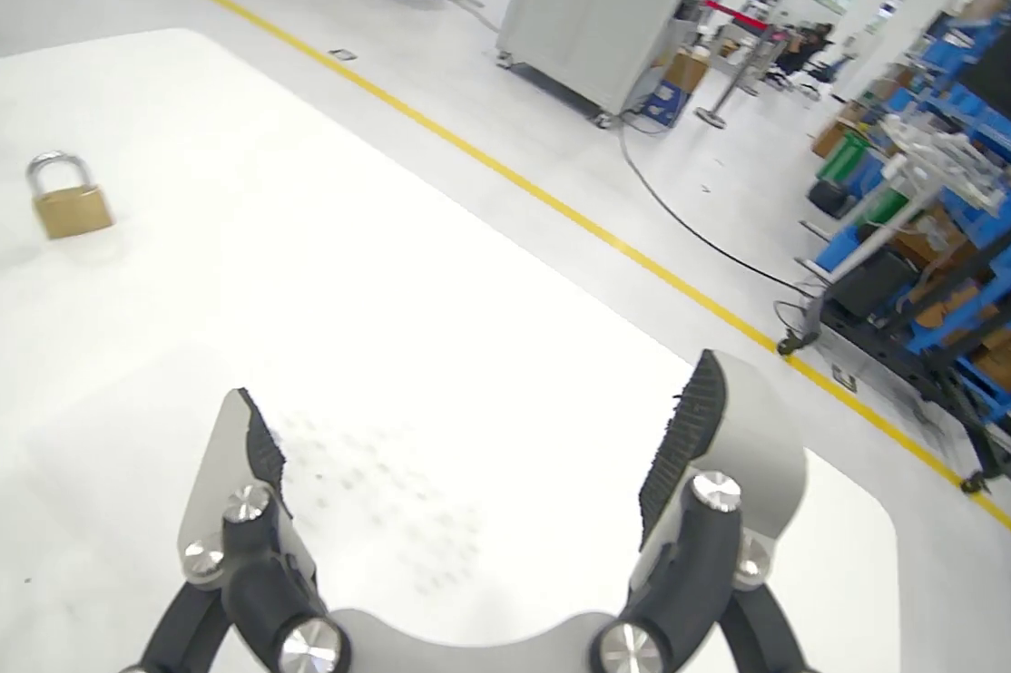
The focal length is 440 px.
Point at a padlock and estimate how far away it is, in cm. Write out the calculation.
Location: (75, 210)
Endpoints: (35, 207), (92, 182)
Size in the image = sqrt((92 - 35)**2 + (207 - 182)**2) = 62 px
Real size ~ 4.2 cm
Distance = focal length * real size / size in the image = 440 * 4.2 / 62 = 29.8 cm
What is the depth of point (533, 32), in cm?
266.5
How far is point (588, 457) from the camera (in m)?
0.325
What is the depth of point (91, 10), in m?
1.822
